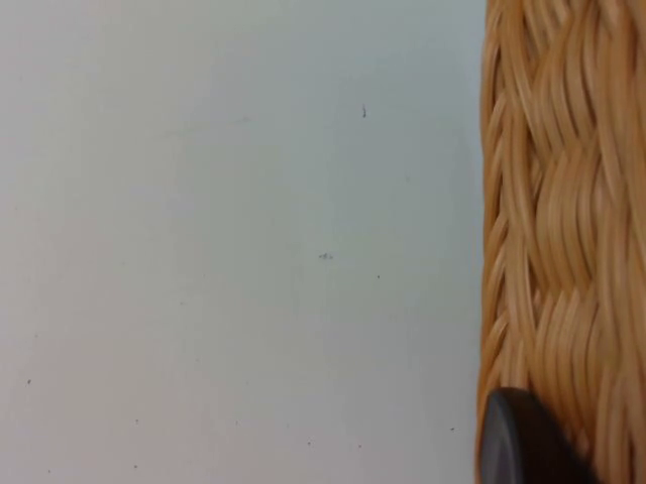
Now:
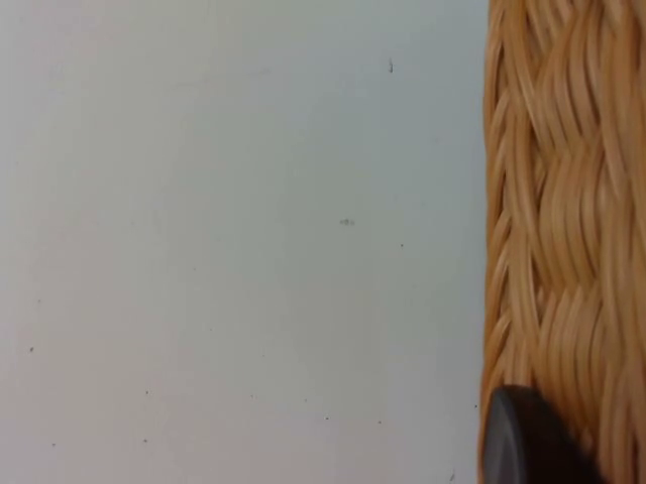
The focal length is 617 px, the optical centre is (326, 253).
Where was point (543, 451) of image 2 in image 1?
on the gripper
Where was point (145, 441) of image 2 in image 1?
[137, 469]
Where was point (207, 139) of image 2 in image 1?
[194, 181]
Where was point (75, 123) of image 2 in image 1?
[69, 169]
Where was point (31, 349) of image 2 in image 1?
[29, 383]
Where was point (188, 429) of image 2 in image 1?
[177, 456]
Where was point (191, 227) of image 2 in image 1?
[179, 264]
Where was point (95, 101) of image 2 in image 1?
[88, 148]
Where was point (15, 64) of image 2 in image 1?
[13, 116]
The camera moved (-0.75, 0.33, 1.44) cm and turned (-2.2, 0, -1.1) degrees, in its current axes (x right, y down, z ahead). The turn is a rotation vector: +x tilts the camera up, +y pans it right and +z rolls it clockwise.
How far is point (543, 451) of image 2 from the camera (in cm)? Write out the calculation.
In image 1: it moves with the camera, so can't triangulate
Depth by eye ≈ 8.9 cm
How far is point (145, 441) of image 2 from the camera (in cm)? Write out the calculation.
In image 1: (137, 469)
Lens distortion: small
Corrected for the turn = (137, 469) rotated by (2.2, 0, 1.1) degrees = (136, 439)
Disparity in x = 136 - 145 = -9 px, too small to triangulate
Depth by eye ≈ 21.6 cm
